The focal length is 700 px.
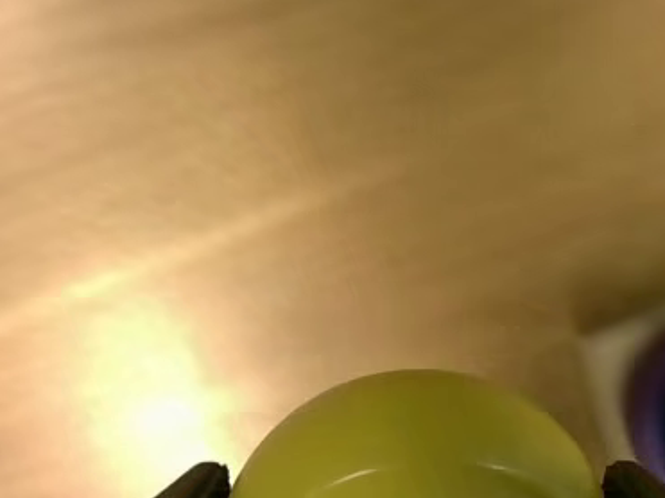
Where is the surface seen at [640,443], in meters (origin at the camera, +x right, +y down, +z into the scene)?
(0.115, 0.073, 0.248)

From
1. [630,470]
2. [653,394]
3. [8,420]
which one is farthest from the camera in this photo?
[8,420]

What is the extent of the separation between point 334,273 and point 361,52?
0.080 meters

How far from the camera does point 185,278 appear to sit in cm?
25.9

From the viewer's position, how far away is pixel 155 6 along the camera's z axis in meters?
0.245

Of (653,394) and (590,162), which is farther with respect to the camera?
(590,162)

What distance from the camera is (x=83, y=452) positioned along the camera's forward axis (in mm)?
266

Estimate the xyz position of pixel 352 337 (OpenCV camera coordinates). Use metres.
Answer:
(0.008, 0.034, 0.267)

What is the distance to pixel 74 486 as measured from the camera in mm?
267

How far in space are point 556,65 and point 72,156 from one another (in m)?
0.176

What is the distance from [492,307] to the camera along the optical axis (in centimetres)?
27.0

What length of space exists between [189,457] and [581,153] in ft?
0.622

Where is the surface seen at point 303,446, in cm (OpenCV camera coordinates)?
(-0.3, 2.2, 7.9)

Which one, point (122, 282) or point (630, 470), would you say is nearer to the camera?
point (630, 470)

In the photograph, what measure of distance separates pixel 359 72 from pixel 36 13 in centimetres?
10.8

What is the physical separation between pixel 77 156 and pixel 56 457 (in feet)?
0.360

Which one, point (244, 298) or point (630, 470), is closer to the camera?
point (630, 470)

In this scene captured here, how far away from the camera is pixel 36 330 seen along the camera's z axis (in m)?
0.258

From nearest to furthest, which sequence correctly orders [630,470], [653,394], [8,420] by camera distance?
[630,470] < [653,394] < [8,420]

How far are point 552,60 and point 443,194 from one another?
0.065 m

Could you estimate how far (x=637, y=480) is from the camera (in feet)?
0.258

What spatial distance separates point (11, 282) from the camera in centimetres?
25.5

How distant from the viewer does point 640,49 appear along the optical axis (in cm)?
25.9
